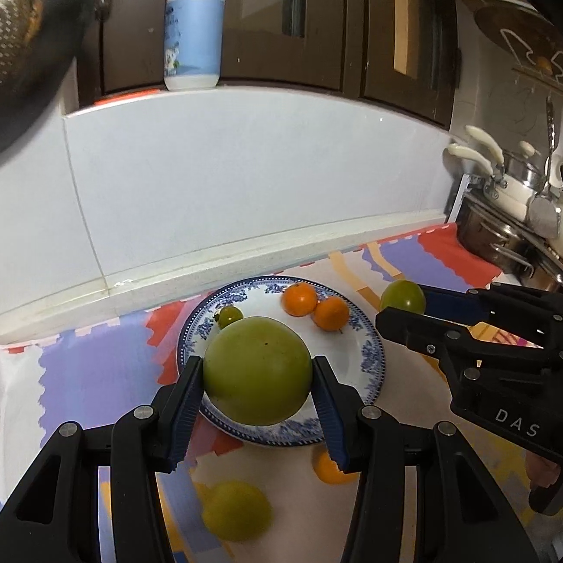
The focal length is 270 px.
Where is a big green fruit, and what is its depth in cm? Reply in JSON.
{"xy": [256, 368], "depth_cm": 9.3}
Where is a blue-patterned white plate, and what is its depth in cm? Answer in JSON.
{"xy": [354, 354], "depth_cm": 27.0}
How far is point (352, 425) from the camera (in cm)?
7.2
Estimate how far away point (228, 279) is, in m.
0.341
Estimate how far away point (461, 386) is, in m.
0.074
